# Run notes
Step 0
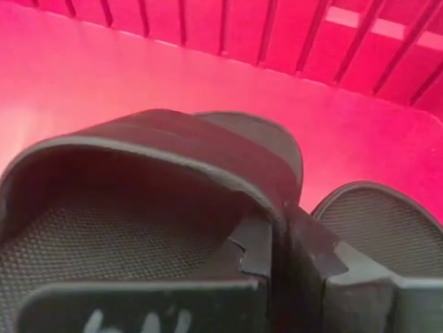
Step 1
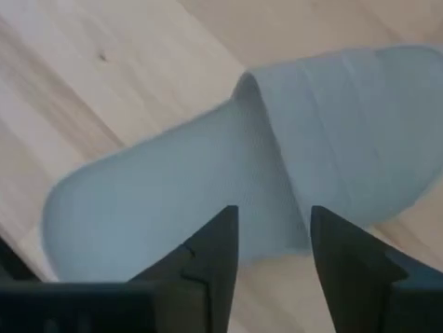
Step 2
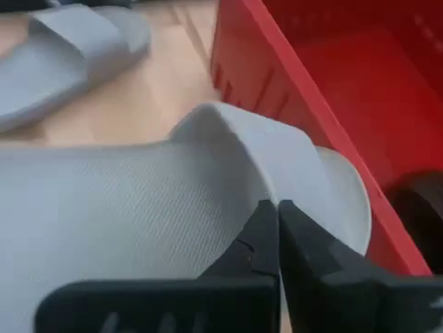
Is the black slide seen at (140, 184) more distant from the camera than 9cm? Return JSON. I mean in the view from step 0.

{"answer": true}

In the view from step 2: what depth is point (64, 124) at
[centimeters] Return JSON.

{"answer_cm": 40.1}

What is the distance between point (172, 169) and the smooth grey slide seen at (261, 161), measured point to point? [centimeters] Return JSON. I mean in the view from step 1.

{"answer_cm": 5.6}

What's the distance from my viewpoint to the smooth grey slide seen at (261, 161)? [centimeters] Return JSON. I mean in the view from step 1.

{"answer_cm": 19.0}

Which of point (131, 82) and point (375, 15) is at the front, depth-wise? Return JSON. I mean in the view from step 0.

{"answer": "point (375, 15)"}

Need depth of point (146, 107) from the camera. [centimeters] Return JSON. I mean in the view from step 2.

{"answer_cm": 43.6}

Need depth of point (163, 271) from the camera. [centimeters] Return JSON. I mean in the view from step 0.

{"answer_cm": 12.5}

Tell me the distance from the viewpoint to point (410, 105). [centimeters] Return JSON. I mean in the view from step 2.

{"answer_cm": 52.3}

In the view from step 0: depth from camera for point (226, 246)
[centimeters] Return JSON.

{"answer_cm": 7.0}

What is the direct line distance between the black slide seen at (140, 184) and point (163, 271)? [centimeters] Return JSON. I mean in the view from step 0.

{"answer_cm": 4.2}

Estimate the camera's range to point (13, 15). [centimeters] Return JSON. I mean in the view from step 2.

{"answer_cm": 45.1}

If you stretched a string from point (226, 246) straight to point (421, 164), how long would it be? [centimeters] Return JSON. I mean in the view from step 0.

{"answer_cm": 21.5}

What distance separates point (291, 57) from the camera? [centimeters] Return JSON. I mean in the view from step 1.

{"answer_cm": 21.3}

